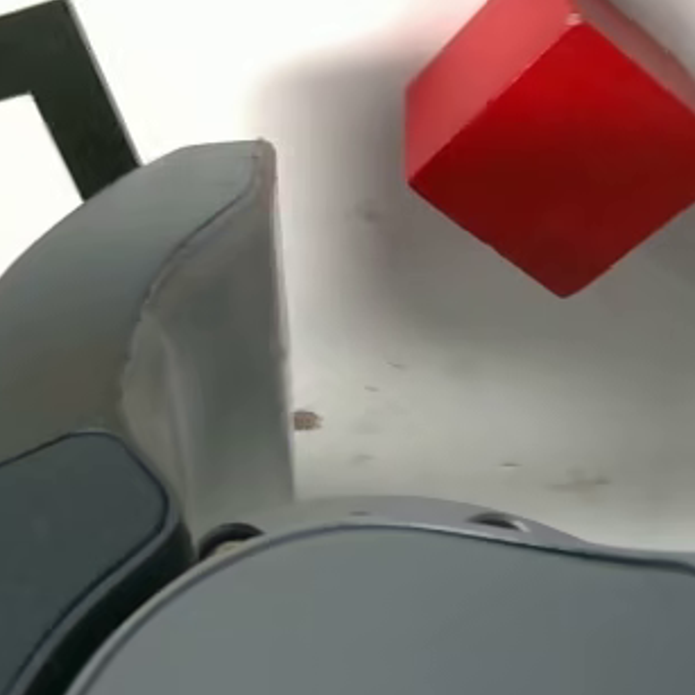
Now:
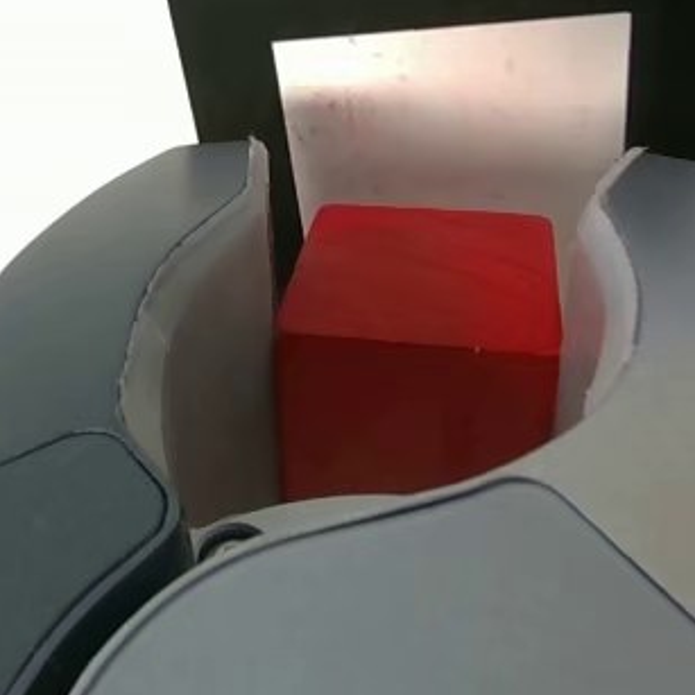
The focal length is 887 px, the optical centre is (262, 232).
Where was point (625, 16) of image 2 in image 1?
[29, 96]
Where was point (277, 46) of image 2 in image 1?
out of view
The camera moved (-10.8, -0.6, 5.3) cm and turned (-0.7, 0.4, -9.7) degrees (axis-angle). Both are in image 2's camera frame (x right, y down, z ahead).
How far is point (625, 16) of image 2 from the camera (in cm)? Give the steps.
In image 1: (29, 96)
Lens distortion: small
Corrected for the turn = (29, 96) rotated by (0.7, -0.4, 9.7) degrees = (49, 47)
Disparity in x = 49 - 625 = -576 px
Pixels from centre = 49 - 262 = -213 px
Depth = (focal length * move right - pixels from centre * move ahead) / disparity = (887 * (-10.8) - (-213) * 5.3) / (-576) = (-9579.6 - (-1128.9)) / (-576) = -8450.7 / (-576) = 14.7 cm
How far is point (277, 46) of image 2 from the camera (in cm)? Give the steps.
In image 1: out of view, so can't triangulate
Estimated depth ≈ 16.1 cm
